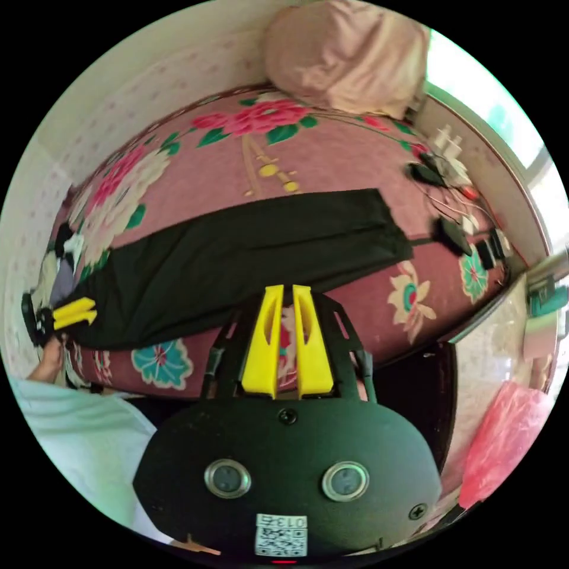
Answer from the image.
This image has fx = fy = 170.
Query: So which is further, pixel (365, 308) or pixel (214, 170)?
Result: pixel (214, 170)
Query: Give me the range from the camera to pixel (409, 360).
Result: 35.3 centimeters
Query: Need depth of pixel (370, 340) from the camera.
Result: 34.0 centimeters
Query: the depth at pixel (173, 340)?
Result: 35.4 centimeters
